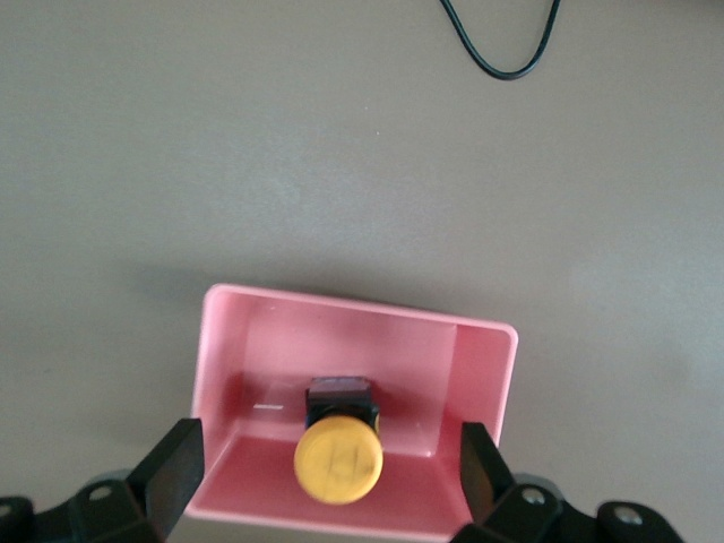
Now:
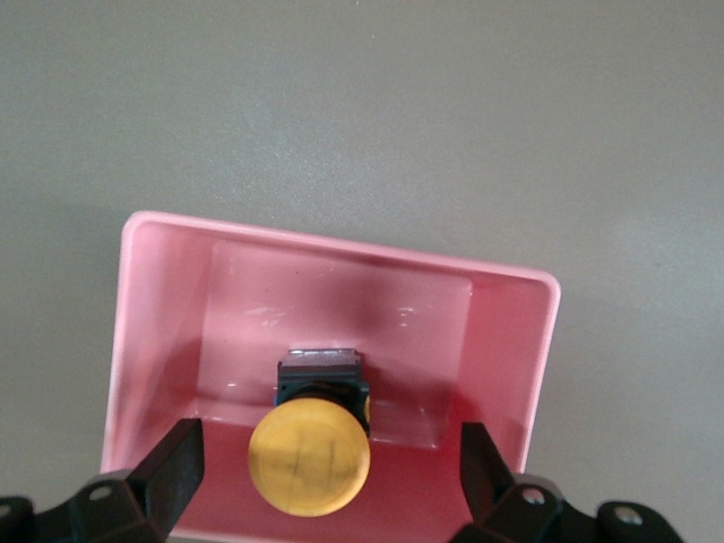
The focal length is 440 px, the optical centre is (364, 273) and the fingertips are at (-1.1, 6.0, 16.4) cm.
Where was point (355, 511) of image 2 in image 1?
[368, 503]
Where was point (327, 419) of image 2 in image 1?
[351, 431]
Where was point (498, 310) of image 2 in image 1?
[473, 349]
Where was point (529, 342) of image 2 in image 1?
[497, 373]
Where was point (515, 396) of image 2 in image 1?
[487, 412]
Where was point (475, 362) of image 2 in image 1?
[458, 387]
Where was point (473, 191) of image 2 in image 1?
[456, 253]
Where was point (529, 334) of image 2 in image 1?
[496, 368]
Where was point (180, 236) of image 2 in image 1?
[238, 297]
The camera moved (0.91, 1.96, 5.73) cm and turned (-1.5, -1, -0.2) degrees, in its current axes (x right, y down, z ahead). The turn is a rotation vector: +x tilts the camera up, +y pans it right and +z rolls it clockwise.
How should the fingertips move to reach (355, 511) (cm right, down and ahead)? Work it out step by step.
Same point in image 1: (368, 503)
Lens distortion: small
With the camera's turn undone = (368, 503) rotated by (1.5, 1, 0.2) degrees = (375, 489)
Disparity in y = 489 - 511 = -22 px
Pixels from centre = 489 - 273 = 216 px
Depth = (focal length * move down - pixels from centre * move ahead) / disparity = (440 * 1.96 - 216 * 5.73) / (-22) = (862.4 - 1237.68) / (-22) = -375.28 / (-22) = 17.1 cm
Right of the camera = (x - centre x) * depth / focal length = (355 - 364) * 17.1 / 440 = -0.3 cm
Down from the camera = (y - centre y) * depth / focal length = (511 - 273) * 17.1 / 440 = 9.2 cm
From the fingertips = (right, down, depth) - fingertips = (-0.3, 9.2, 17.1) - (-1.1, 6.0, 16.4) = (0.8, 3.2, 0.7) cm
Between the fingers? no
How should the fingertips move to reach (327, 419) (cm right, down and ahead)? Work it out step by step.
Same point in image 1: (351, 431)
Lens distortion: small
With the camera's turn undone = (351, 431) rotated by (1.5, 1, 0.2) degrees = (358, 418)
Disparity in x = 358 - 327 = 31 px
Pixels from centre = 358 - 364 = -6 px
Depth = (focal length * move right - pixels from centre * move ahead) / disparity = (440 * 0.91 - (-6) * 5.73) / 31 = (400.4 - (-34.38)) / 31 = 434.78 / 31 = 14.0 cm
Right of the camera = (x - centre x) * depth / focal length = (327 - 364) * 14.0 / 440 = -1.2 cm
Down from the camera = (y - centre y) * depth / focal length = (419 - 273) * 14.0 / 440 = 4.6 cm
From the fingertips = (right, down, depth) - fingertips = (-1.2, 4.6, 14.0) - (-1.1, 6.0, 16.4) = (-0.1, -1.4, -2.4) cm
Between the fingers? maybe
